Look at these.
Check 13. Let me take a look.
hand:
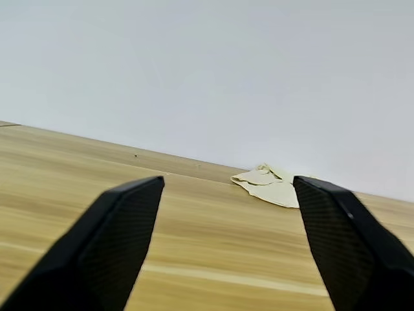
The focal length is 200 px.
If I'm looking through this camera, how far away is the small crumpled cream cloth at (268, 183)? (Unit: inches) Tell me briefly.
Maybe 21.9 in.
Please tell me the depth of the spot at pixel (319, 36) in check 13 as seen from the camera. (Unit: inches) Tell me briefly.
20.4 in.
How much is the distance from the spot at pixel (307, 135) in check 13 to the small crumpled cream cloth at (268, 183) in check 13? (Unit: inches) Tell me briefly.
About 7.8 in, straight-line.
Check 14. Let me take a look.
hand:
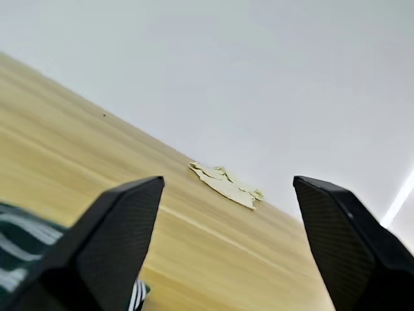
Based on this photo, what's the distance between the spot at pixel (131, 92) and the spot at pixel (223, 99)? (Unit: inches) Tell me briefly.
10.3 in
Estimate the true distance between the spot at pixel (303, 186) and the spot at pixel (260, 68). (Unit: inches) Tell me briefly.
Roughly 22.0 in in a straight line.
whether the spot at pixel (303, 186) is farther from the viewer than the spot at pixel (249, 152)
Nope.
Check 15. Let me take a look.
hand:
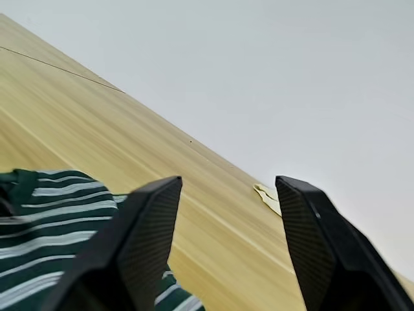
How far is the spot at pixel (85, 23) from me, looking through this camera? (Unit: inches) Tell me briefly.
I'd say 26.0 in.
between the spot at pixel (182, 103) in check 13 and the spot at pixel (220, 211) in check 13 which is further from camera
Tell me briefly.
My answer is the spot at pixel (182, 103) in check 13.
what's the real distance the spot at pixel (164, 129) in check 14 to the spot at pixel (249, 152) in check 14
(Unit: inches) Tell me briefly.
Best guess: 10.7 in.
